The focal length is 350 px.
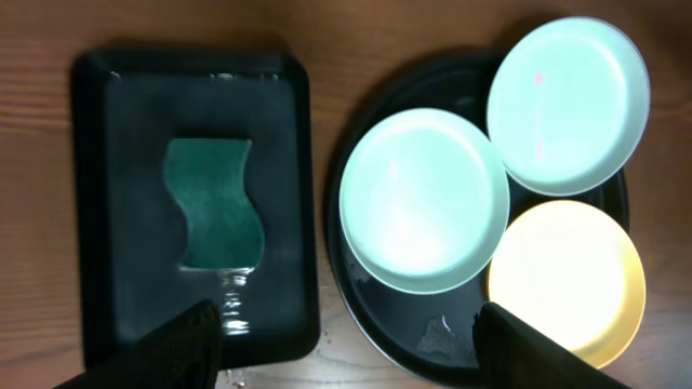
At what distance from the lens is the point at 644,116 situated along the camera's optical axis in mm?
380

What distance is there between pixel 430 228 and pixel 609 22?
1.165 ft

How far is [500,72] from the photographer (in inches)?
14.29

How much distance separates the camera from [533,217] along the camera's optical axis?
0.389m

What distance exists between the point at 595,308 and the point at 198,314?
1.539ft

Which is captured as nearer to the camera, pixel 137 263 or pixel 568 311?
pixel 137 263

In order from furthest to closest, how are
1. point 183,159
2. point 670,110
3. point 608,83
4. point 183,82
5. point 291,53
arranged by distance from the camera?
1. point 670,110
2. point 608,83
3. point 291,53
4. point 183,82
5. point 183,159

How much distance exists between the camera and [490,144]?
369 mm

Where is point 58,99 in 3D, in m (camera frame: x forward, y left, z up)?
(0.301, 0.251, 0.083)

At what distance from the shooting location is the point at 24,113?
29.6 cm

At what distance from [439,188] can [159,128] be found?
0.920 feet

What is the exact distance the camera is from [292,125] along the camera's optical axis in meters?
0.344

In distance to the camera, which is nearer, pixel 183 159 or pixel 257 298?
pixel 183 159

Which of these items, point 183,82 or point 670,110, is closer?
point 183,82

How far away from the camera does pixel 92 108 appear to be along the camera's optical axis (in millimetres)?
291

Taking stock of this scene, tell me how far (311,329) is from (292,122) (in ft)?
0.652

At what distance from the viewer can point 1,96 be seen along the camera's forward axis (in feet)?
0.959

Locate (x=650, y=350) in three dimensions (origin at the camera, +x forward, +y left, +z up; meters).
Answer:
(0.446, -0.387, -0.200)

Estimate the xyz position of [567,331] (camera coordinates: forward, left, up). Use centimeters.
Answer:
(40.0, -25.2, -15.7)

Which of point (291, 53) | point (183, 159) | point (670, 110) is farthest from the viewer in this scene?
point (670, 110)

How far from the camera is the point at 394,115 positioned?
13.57 inches

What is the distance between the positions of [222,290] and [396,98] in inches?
10.05

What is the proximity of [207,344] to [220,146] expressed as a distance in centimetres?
24.1
